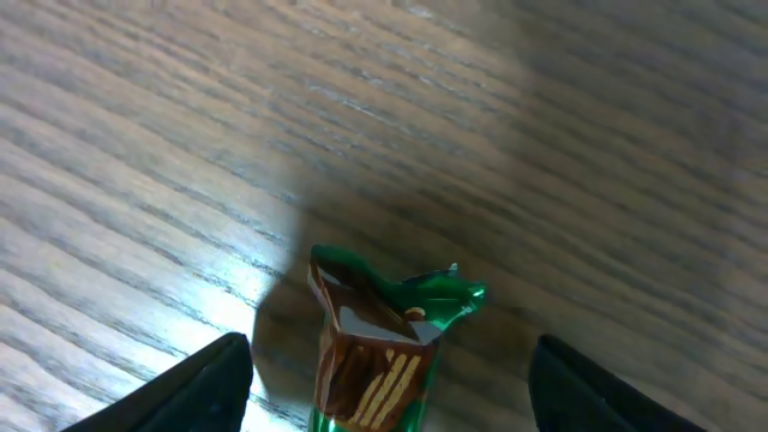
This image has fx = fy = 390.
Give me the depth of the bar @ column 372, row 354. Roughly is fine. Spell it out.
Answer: eight centimetres
